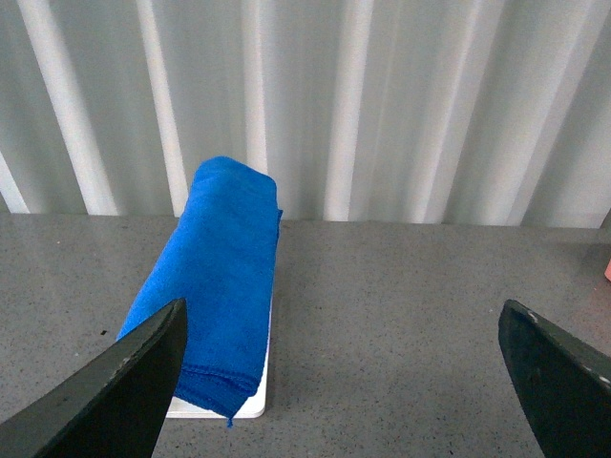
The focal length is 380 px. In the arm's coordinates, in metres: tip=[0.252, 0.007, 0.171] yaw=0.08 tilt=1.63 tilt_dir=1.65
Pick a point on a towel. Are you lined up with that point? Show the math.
Towel: at (224, 277)
Where the gripper would land if it went straight down: below the image
Error right in the image ≈ -0.074 m
Error up in the image ≈ 0.201 m
Image right, in the arm's axes = (cos(yaw), sin(yaw)) = (cos(0.08), sin(0.08)) = (0.997, 0.080)
Image up, in the arm's axes = (-sin(yaw), cos(yaw)) = (-0.080, 0.997)
Move = error right × image right + error up × image up = -0.074 × (0.997, 0.080) + 0.201 × (-0.080, 0.997) = (-0.090, 0.194) m
Target = tip + move = (0.252, 0.007) + (-0.090, 0.194) = (0.162, 0.201) m
Distance to move = √((-0.090)² + 0.194²) = 0.214 m
Lined up (within 0.02 m)? 0.214 ≥ 0.02, so no
